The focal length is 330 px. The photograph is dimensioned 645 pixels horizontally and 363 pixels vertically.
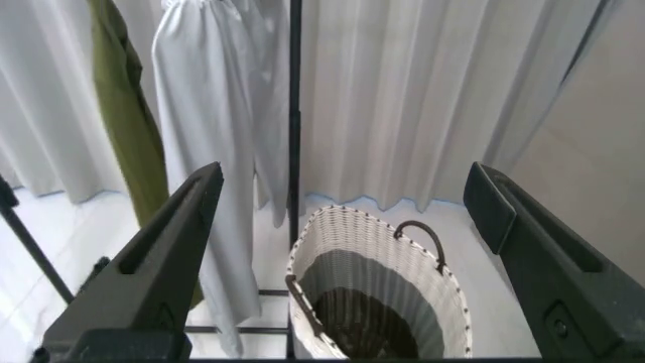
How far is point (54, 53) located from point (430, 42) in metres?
1.408

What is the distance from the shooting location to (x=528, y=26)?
123.7 cm

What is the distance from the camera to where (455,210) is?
1637 mm

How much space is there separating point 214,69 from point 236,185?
0.229 m

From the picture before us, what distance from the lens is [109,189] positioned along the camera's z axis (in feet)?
5.020

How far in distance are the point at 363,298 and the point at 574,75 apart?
1.021 m

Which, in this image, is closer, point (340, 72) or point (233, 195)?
point (233, 195)

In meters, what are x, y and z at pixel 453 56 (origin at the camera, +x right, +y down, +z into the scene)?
(0.516, -0.484, 1.259)

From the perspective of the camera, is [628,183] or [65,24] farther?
[65,24]

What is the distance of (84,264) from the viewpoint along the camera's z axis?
118.9 cm

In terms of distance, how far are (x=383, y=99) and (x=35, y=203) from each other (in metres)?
1.564

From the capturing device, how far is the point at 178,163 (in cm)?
57.7

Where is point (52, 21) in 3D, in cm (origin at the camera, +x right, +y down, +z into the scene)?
(-94.4, -56.4, 113.3)

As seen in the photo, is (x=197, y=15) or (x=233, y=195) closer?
(x=197, y=15)

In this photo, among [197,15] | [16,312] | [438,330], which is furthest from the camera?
[16,312]

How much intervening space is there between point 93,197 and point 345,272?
1227mm

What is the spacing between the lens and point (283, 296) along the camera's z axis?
1164 millimetres

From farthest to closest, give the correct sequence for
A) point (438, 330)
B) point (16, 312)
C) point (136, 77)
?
point (16, 312)
point (438, 330)
point (136, 77)

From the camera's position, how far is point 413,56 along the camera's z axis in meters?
1.226

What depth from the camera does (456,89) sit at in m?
1.333

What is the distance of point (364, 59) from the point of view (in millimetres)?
1220

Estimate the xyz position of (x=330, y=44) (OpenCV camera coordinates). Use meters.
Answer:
(0.036, -0.496, 1.180)

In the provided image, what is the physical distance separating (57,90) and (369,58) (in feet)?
4.029
